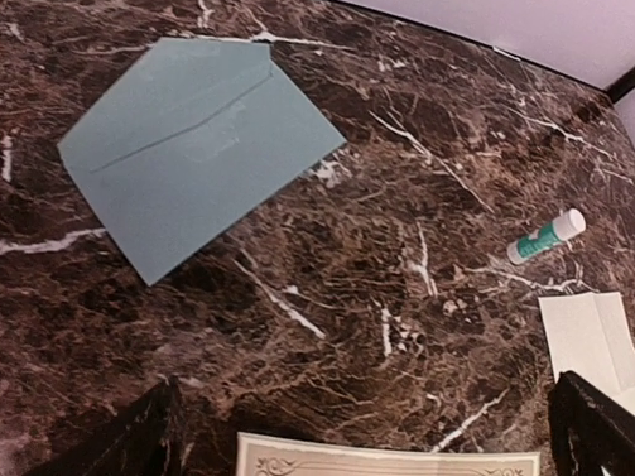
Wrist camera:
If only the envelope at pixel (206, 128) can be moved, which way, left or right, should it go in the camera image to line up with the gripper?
right
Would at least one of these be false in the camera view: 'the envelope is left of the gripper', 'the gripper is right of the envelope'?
no
